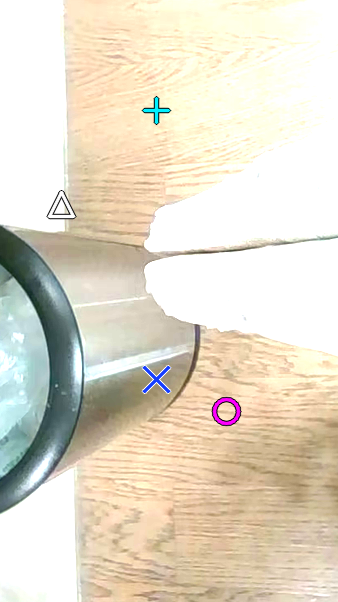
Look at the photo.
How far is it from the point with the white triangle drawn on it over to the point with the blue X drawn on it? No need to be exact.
approx. 301 millimetres
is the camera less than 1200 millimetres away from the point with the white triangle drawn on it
yep
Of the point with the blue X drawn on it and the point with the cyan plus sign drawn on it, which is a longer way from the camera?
the point with the cyan plus sign drawn on it
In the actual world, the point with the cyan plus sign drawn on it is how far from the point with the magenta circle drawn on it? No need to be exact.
approx. 379 millimetres
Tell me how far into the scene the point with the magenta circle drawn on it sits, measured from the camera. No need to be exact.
approx. 635 millimetres
